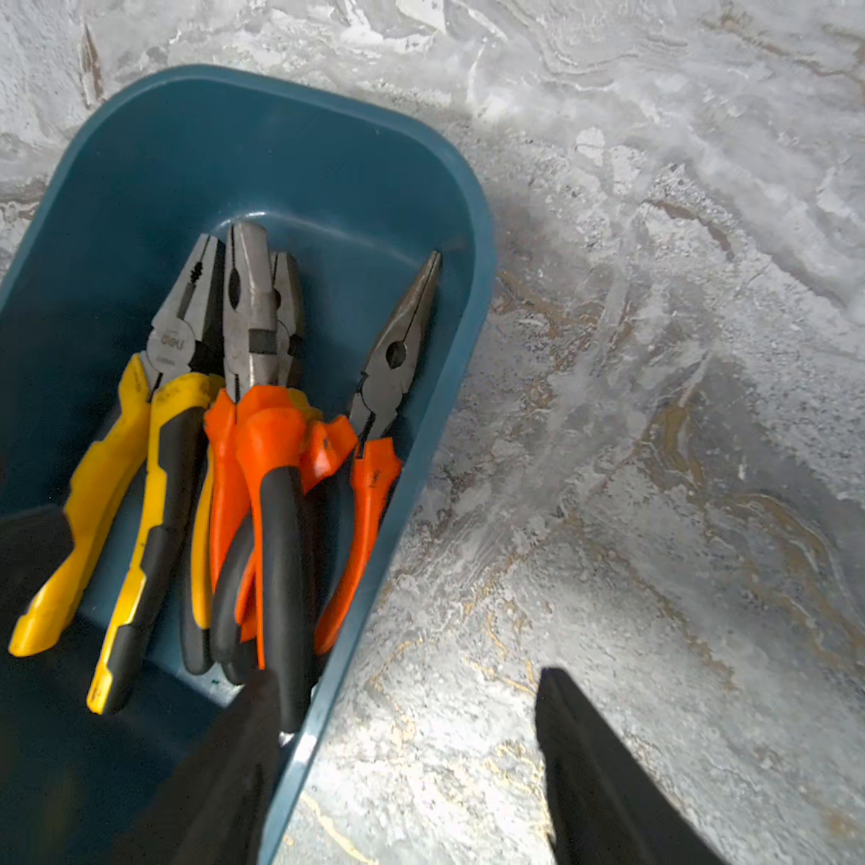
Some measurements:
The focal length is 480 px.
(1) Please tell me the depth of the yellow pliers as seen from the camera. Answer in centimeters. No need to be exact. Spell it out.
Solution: nineteen centimetres
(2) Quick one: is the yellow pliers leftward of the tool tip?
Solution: yep
